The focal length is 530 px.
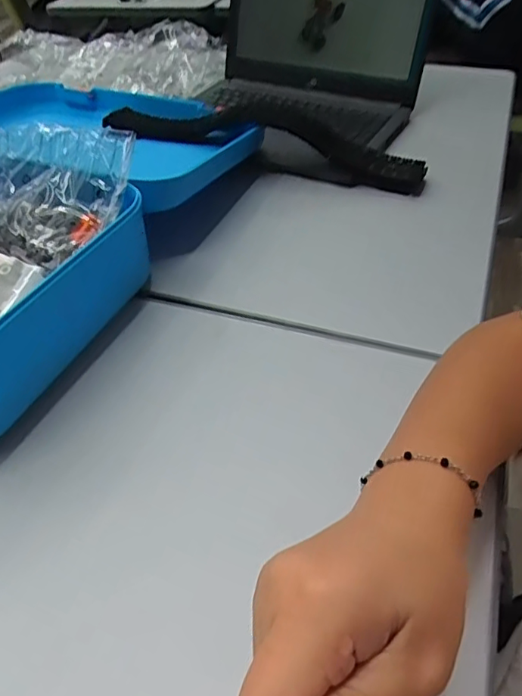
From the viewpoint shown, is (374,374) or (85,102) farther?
(85,102)

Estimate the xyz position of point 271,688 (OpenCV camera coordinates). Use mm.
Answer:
(3, 103, 160)

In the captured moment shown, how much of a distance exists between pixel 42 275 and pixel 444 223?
1.076 m

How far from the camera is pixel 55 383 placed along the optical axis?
1.615 feet

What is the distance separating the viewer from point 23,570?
0.423m

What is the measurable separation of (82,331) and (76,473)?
127mm

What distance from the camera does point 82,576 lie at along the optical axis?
0.439 metres

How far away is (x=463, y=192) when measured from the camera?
1.189 meters

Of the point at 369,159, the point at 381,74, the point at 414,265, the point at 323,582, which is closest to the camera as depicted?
the point at 323,582

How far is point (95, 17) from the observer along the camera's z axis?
130.4cm

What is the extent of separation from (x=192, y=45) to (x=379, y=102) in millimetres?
321

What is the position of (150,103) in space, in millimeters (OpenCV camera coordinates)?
(-146, -323, 703)

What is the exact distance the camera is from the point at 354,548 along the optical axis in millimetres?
191

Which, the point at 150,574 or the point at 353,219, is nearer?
the point at 150,574

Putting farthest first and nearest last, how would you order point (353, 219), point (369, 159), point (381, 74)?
1. point (353, 219)
2. point (381, 74)
3. point (369, 159)

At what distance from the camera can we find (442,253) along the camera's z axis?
142.4 centimetres

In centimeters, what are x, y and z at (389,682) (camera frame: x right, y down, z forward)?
(4.0, 10.5, 16.7)

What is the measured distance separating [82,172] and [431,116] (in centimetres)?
56.8

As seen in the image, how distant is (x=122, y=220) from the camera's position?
47.1 centimetres

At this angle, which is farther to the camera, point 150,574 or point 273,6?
point 273,6

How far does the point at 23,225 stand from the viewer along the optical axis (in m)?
0.483

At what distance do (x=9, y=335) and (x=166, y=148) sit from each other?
31.2 centimetres

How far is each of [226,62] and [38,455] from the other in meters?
0.683
